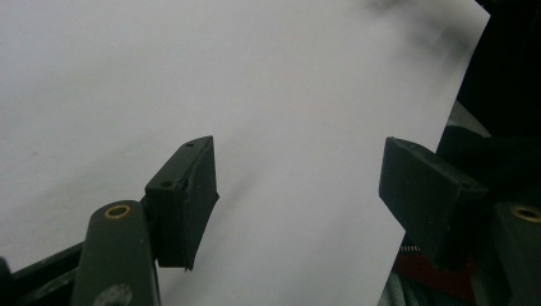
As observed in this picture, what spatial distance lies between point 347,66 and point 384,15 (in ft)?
0.395

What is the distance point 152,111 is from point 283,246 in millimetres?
108

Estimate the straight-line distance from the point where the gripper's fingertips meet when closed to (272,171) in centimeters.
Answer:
6.3

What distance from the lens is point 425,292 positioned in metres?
0.208

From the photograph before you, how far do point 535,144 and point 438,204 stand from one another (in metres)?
0.287

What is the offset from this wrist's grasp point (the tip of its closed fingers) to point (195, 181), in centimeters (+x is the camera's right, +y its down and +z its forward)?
(-3.2, 0.7, -2.9)

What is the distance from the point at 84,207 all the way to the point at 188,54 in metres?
0.114

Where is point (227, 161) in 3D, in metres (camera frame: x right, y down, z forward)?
(-0.025, 0.005, 0.165)

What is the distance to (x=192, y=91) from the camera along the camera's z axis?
6.92 inches

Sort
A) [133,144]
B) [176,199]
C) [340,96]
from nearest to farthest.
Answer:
[176,199] → [133,144] → [340,96]

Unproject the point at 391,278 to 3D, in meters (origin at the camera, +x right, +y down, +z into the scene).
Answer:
(0.089, 0.093, 0.203)

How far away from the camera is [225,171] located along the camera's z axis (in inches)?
6.36

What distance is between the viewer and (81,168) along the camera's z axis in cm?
13.4

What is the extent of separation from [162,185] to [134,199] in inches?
3.03

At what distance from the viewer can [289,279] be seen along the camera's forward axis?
14.9 cm

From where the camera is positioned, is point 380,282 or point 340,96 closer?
point 380,282

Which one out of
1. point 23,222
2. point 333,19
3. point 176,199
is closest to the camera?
point 176,199

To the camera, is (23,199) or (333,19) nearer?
(23,199)

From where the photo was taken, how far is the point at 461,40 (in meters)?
0.366

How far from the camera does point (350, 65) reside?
25.1cm

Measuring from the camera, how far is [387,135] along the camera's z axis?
0.230 metres

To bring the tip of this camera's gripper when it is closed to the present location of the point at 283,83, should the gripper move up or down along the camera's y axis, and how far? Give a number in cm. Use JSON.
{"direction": "up", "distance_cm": 5.5}

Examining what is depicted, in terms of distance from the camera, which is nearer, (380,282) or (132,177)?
(132,177)

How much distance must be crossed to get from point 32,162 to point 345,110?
199 mm

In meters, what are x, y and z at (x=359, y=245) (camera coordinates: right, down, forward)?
(0.056, 0.058, 0.175)

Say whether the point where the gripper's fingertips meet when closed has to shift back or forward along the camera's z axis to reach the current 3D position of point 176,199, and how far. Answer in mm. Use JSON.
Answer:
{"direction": "back", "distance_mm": 41}

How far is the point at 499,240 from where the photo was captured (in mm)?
62
